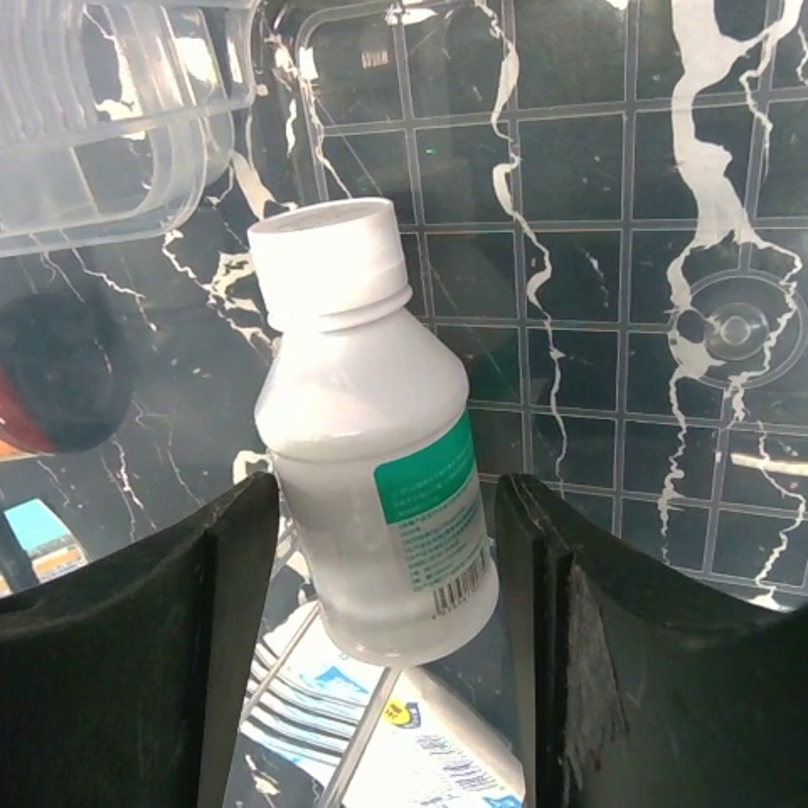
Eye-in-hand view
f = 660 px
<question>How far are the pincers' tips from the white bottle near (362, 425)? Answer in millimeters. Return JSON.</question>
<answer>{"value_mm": 27}</answer>
